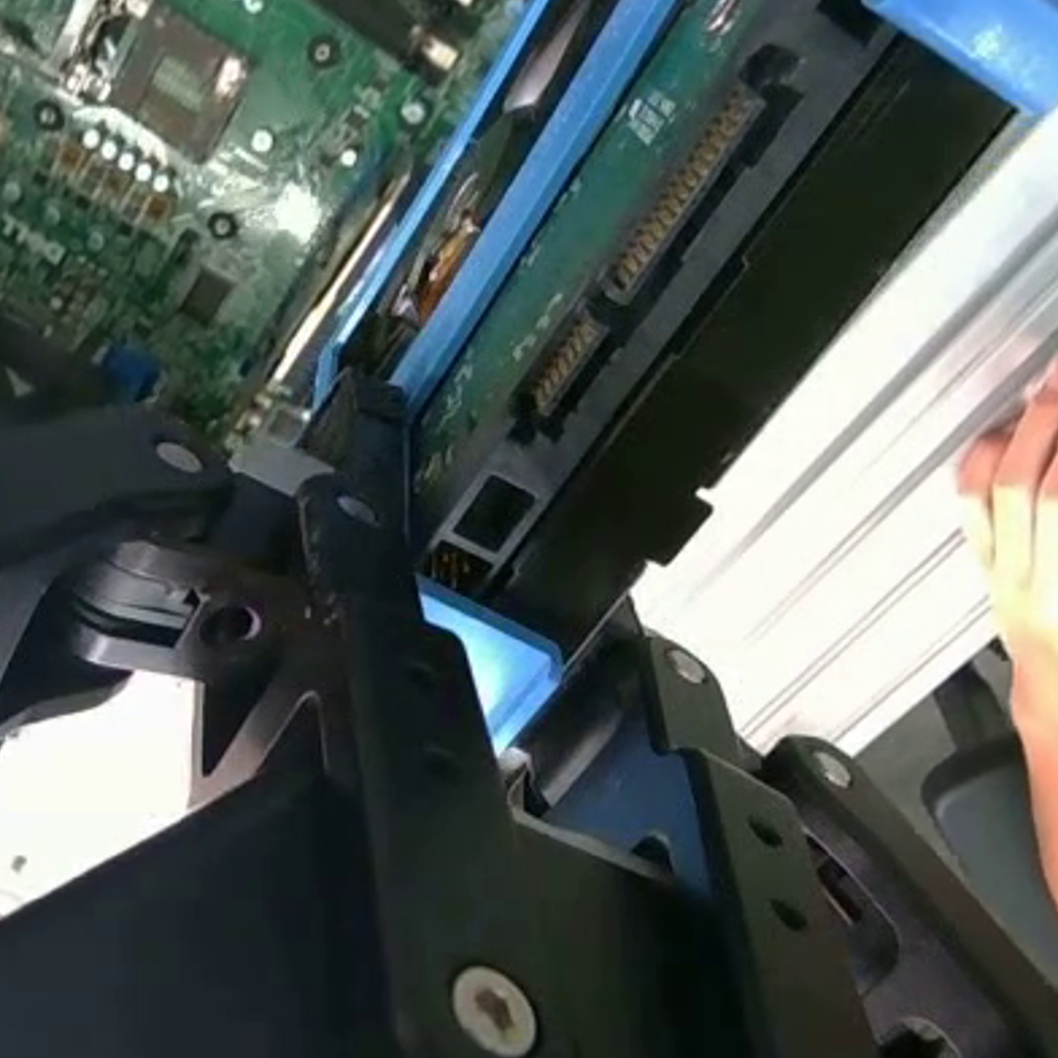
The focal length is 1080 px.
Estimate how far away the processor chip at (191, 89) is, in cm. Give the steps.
Actual size: about 4.3 cm
Opposite edges: (128, 51), (234, 115)
Size in the image = sqrt((234 - 128)^2 + (115 - 51)^2) = 124 px
Distance from the camera = focal length * actual size / size in the image = 1080 * 4.3 / 124 = 37.5 cm
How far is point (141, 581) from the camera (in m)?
0.109
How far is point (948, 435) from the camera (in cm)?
47.2
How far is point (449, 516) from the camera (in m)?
0.126
